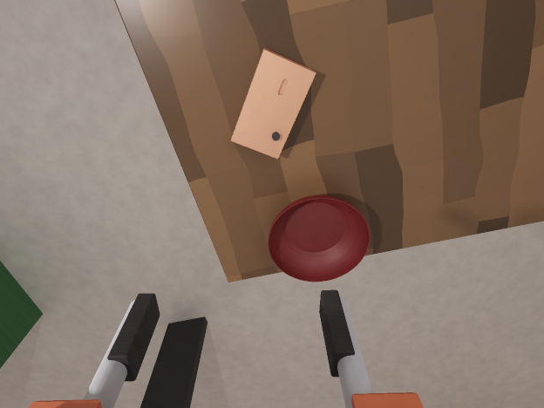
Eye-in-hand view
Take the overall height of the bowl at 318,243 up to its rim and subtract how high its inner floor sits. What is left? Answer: approx. 1.7 inches
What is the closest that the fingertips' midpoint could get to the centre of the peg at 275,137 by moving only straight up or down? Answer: approx. 1.7 inches
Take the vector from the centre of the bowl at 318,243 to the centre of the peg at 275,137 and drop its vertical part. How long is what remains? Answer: approx. 7.1 inches
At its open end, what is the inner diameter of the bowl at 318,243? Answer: approx. 6.2 inches
